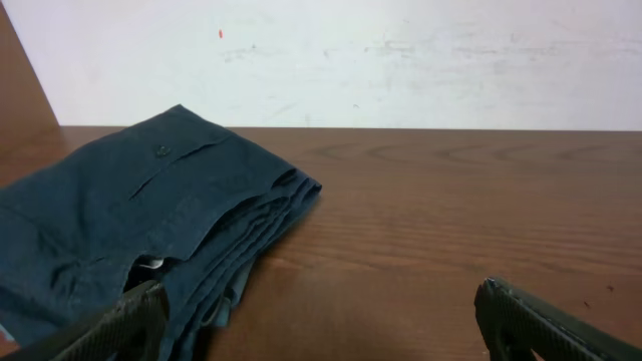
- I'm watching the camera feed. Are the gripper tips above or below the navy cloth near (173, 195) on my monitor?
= below
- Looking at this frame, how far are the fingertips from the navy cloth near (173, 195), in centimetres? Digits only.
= 23.4
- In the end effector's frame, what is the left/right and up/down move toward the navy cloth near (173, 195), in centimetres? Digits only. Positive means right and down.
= -13.3, 6.5
